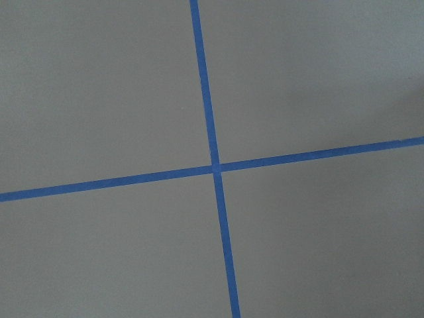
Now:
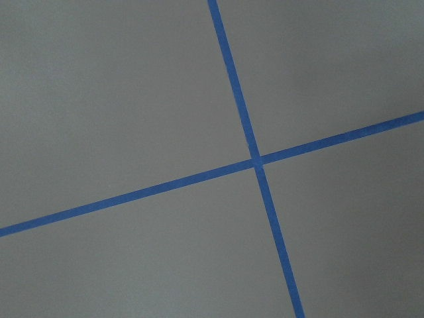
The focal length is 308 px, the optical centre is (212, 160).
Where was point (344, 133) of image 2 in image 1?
[295, 154]
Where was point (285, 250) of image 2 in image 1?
[230, 253]
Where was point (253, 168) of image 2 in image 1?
[212, 174]
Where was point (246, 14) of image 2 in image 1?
[225, 37]
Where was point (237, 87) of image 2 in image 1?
[208, 99]
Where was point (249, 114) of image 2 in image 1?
[215, 125]
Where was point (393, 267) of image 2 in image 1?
[324, 279]
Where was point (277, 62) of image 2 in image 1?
[246, 83]
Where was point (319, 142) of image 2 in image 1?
[273, 158]
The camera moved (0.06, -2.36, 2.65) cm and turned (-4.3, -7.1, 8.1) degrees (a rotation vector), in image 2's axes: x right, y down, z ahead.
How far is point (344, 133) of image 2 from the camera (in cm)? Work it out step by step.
In image 1: (295, 154)
Lens distortion: small
Corrected for the turn = (295, 154) rotated by (4.3, 7.1, -8.1) degrees = (335, 115)
Shift in y = 115 - 133 = -18 px
Pixels from centre = 115 - 160 = -45 px
Depth = (focal length * move down - pixels from centre * move ahead) / shift = (308 * (-2.36) - (-45) * 2.65) / (-18) = (-726.88 - (-119.25)) / (-18) = -607.63 / (-18) = 33.8 cm
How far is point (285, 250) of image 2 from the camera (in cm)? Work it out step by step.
In image 1: (230, 253)
Lens distortion: small
Corrected for the turn = (230, 253) rotated by (4.3, 7.1, -8.1) degrees = (279, 224)
Shift in y = 224 - 250 = -26 px
Pixels from centre = 224 - 160 = 64 px
Depth = (focal length * move down - pixels from centre * move ahead) / shift = (308 * (-2.36) - 64 * 2.65) / (-26) = (-726.88 - 169.6) / (-26) = -896.48 / (-26) = 34.5 cm
